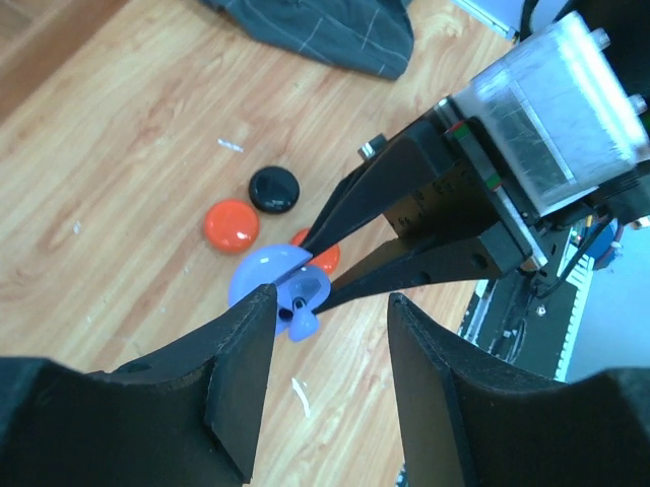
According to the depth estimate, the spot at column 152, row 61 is 40 centimeters from the camera.
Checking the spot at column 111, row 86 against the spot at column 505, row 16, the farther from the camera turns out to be the spot at column 505, row 16.
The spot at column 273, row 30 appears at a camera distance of 44 centimeters.
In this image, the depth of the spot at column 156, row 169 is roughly 37 centimeters.
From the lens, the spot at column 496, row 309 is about 42 centimeters away.
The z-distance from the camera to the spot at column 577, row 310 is 45 centimeters.
